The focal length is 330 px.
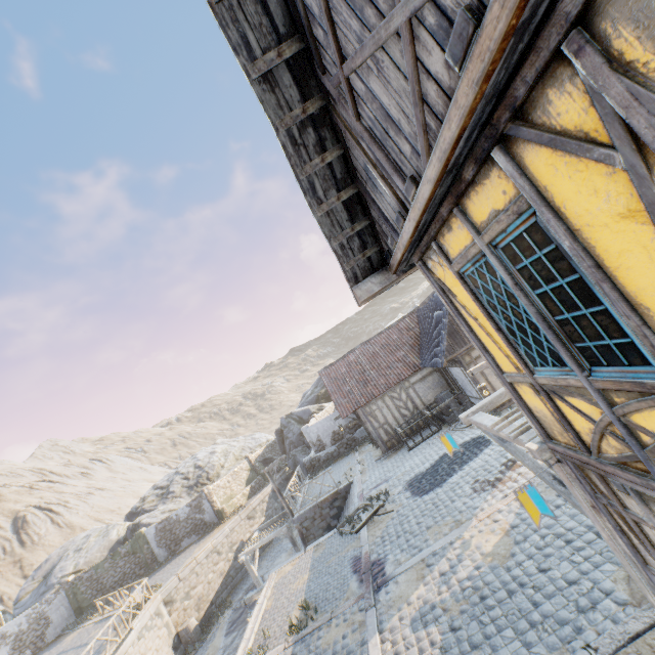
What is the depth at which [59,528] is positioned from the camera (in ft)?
160

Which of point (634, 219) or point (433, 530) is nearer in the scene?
point (634, 219)

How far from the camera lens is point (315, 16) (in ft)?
8.73

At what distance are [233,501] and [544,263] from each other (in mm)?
32866

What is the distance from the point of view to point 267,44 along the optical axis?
296 cm

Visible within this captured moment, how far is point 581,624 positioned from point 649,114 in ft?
22.9

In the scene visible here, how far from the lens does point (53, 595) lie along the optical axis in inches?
1028

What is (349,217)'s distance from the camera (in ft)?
13.8

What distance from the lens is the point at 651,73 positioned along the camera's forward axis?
125 centimetres

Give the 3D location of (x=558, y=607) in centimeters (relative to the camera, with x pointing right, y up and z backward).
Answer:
(380, -460, -539)

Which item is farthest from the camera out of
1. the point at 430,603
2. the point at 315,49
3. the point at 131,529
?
the point at 131,529

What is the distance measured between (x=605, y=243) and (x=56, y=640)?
3935cm

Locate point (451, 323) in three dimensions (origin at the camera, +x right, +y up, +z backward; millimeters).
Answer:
(5660, 163, -14906)

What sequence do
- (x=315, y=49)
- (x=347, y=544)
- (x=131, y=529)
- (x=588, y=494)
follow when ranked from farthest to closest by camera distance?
1. (x=131, y=529)
2. (x=347, y=544)
3. (x=588, y=494)
4. (x=315, y=49)

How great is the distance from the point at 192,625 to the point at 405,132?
26.5m

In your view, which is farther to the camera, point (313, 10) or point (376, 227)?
point (376, 227)

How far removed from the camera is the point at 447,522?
9.26 meters

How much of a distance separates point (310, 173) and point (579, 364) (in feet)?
10.5

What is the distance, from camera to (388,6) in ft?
6.19

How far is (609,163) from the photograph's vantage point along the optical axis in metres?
1.54

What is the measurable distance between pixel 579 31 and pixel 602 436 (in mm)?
3051

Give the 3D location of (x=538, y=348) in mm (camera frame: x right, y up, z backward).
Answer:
(1956, -194, -3031)
